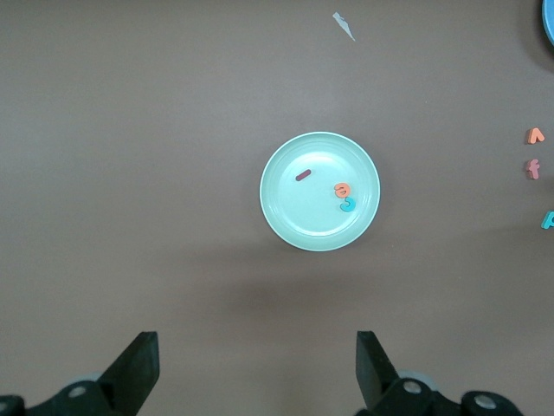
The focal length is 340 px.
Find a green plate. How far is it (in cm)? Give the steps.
Location: (300, 203)
Opposite edges: (260, 191), (379, 191)
Size in the image = 379 - 260 = 119 px
Real size ≈ 19.7 cm
Depth = focal length × real size / size in the image = 340 × 19.7 / 119 = 56.3 cm
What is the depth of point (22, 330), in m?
0.622
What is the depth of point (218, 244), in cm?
59.3
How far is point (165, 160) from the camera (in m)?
0.576
